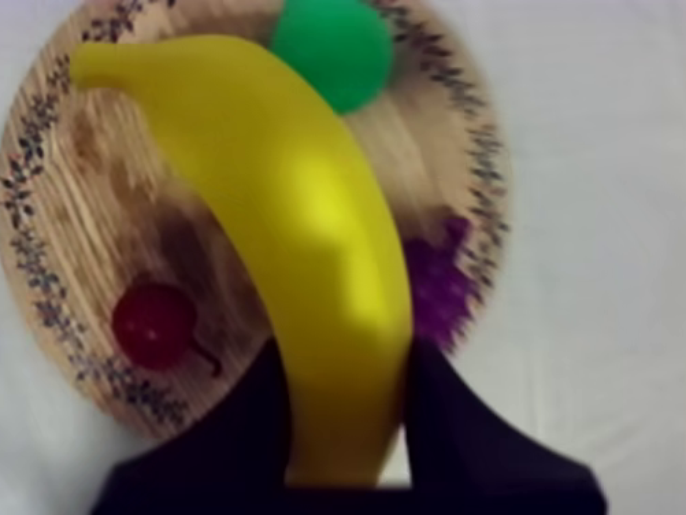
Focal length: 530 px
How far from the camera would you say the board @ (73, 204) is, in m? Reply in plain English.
Measured from the camera, the board @ (73, 204) is 0.270 meters away.
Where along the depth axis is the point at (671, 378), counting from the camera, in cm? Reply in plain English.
From where the picture was taken, the point at (671, 378) is about 39.0 centimeters away.
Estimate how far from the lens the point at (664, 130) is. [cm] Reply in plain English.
The range from the camera to the point at (664, 130) is 35.3 centimeters.
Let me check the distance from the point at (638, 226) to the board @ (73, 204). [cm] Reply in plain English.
A straight line from the point at (638, 226) to the board @ (73, 204) would be 38.5 centimeters long.
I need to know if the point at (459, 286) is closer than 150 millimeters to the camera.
no
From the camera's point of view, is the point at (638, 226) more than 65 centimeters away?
no
